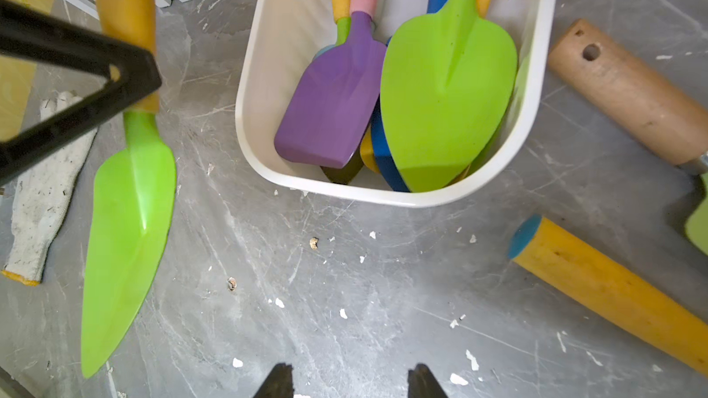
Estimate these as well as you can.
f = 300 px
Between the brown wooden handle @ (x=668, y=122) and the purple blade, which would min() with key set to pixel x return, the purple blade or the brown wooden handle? the purple blade
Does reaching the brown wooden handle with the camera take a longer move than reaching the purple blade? no
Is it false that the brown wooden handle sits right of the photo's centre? no
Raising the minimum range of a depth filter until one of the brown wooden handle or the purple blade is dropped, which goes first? the brown wooden handle
